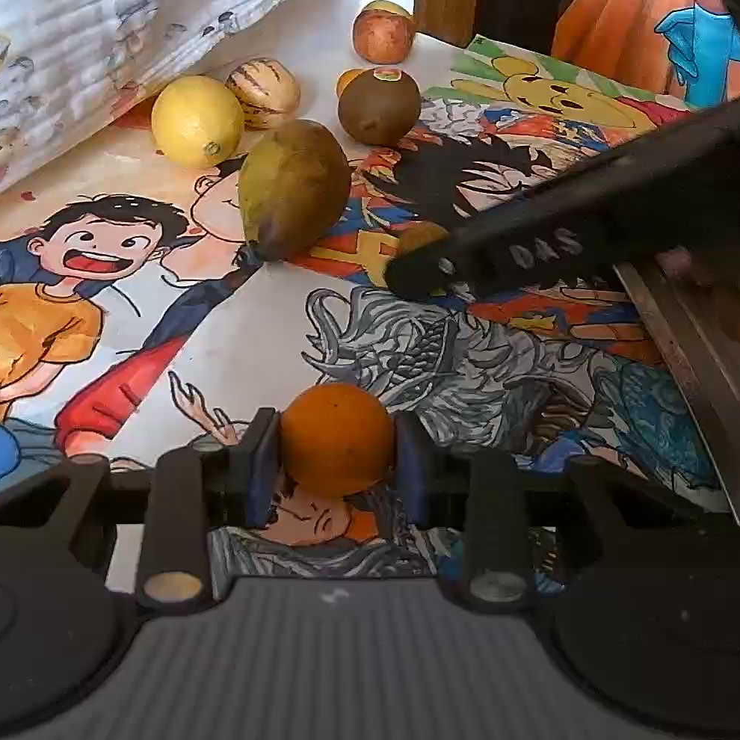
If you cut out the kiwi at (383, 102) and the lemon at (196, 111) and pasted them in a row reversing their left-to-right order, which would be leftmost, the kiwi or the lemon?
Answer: The kiwi.
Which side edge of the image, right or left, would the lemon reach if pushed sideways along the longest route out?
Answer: Right.
